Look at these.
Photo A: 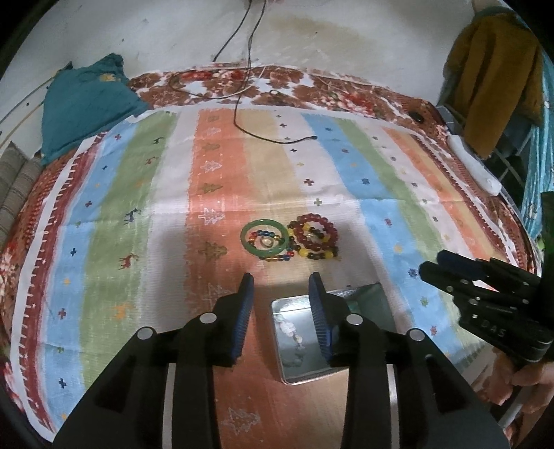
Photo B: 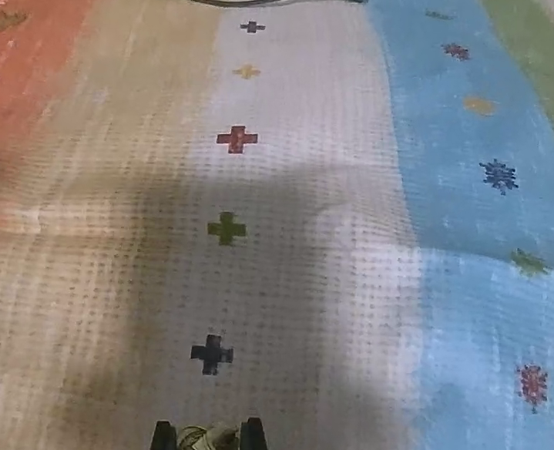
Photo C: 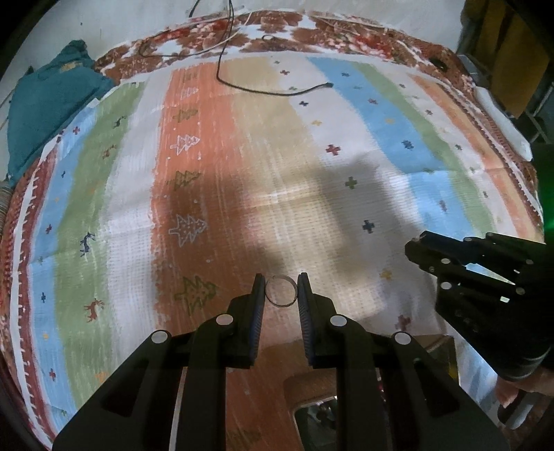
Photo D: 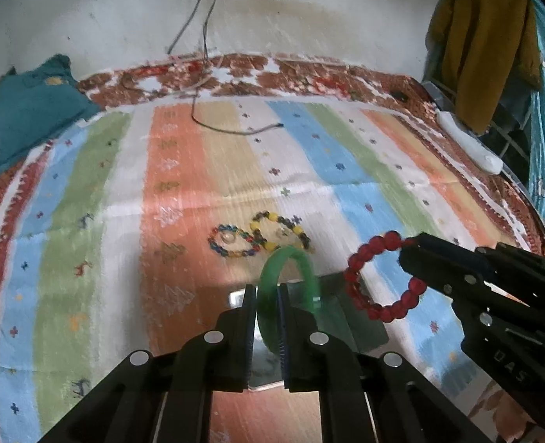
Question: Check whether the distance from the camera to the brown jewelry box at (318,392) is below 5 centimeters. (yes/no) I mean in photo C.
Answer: no

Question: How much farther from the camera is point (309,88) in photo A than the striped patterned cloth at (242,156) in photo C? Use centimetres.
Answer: 49

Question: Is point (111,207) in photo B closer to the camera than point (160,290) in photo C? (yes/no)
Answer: no

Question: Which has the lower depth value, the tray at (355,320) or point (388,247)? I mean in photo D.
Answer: point (388,247)

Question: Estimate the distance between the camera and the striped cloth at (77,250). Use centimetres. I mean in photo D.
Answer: 27

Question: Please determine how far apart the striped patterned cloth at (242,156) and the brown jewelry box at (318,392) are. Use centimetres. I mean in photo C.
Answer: 26

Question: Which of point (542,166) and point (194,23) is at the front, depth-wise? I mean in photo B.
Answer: point (542,166)

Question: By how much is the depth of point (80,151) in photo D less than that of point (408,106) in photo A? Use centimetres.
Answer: 45

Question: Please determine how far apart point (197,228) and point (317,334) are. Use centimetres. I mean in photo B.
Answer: 7

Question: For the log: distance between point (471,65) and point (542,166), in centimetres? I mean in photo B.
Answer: 9

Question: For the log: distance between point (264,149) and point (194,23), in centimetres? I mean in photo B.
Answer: 13

